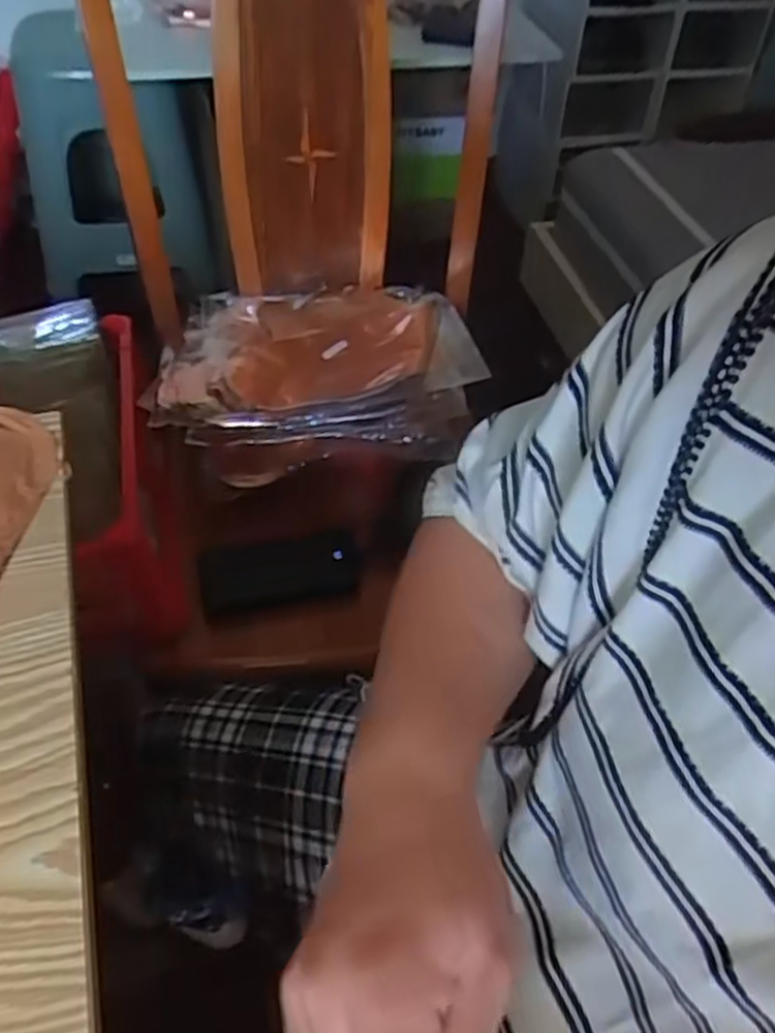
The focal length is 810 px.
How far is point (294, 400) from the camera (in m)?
0.873
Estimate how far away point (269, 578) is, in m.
0.803
